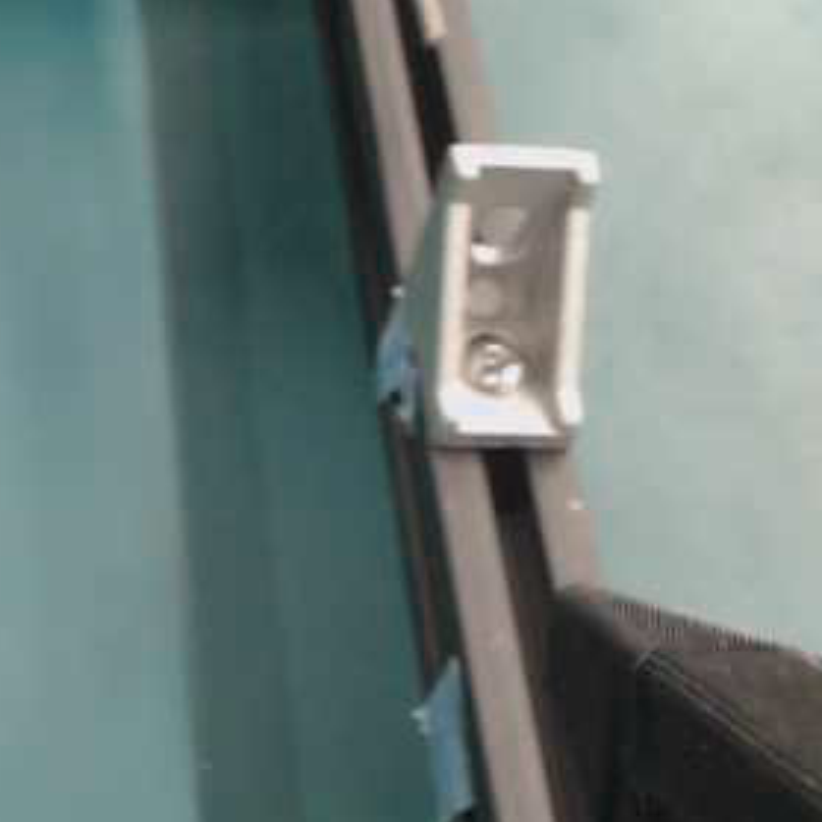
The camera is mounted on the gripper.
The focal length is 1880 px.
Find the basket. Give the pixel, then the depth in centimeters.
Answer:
I can't spot any basket.
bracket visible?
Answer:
yes
